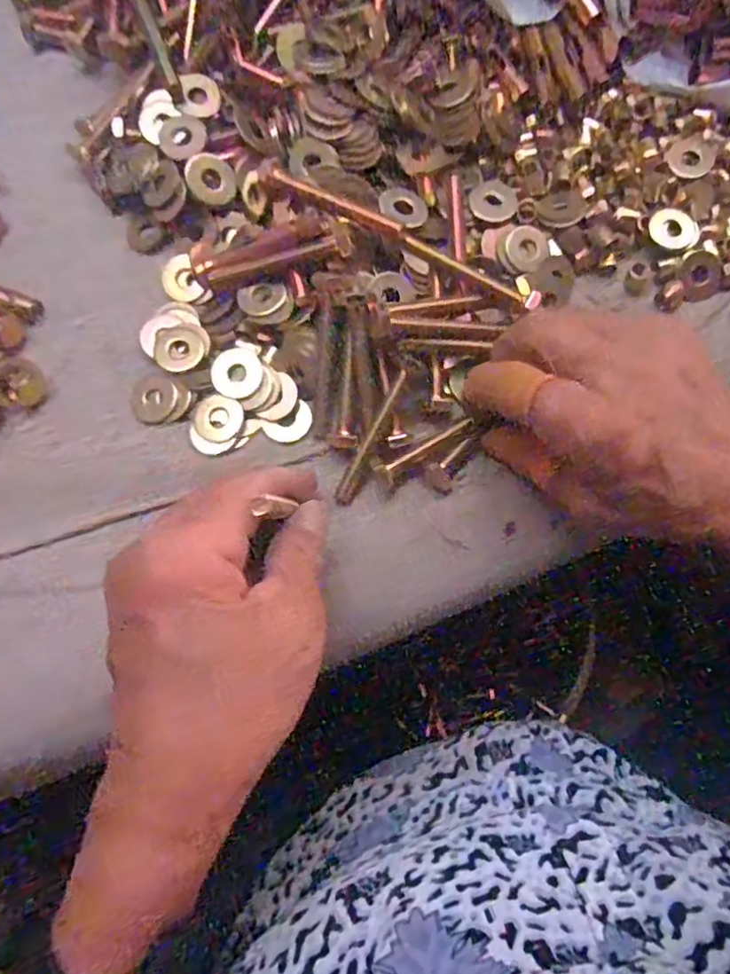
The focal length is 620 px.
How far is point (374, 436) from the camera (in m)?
0.251
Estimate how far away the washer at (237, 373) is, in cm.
26.1
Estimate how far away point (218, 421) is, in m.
0.260
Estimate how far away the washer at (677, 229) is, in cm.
27.8
